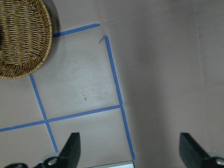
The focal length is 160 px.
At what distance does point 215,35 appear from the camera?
0.428m

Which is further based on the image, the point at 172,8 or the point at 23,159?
the point at 23,159

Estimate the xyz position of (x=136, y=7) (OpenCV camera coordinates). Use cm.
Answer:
(5.5, -19.5, 41.6)

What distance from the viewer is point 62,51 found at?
0.449 metres

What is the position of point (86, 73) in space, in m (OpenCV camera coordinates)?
(-0.082, -0.030, 0.463)

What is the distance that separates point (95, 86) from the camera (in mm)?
472

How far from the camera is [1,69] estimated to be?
17.46 inches

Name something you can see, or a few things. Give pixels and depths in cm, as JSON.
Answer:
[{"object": "basket", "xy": [24, 42], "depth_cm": 43.8}]

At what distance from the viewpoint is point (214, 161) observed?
0.094m

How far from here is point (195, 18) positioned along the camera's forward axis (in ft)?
1.374

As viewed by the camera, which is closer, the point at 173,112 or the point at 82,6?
the point at 82,6

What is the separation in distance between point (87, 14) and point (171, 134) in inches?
16.75

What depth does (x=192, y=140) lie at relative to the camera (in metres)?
0.116

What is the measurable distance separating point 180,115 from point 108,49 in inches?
11.33

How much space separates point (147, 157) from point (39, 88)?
1.311ft

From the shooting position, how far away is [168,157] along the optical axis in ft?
1.723

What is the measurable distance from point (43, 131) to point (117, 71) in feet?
0.991

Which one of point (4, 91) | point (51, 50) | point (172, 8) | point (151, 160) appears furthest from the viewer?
point (151, 160)
